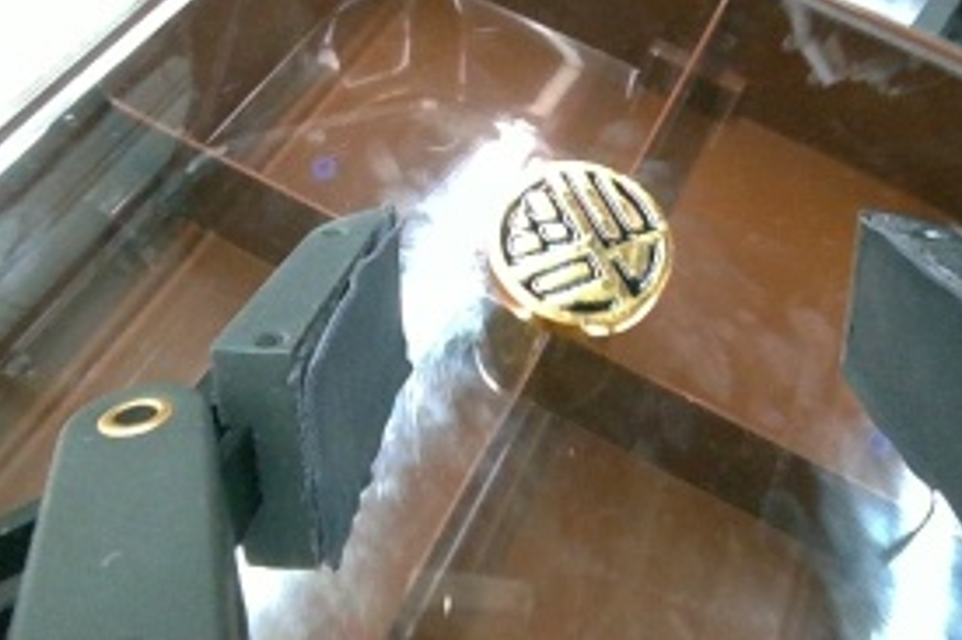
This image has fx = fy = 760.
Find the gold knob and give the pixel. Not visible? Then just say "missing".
582,243
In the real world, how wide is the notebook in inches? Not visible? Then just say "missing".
missing
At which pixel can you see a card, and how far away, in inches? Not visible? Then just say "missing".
missing
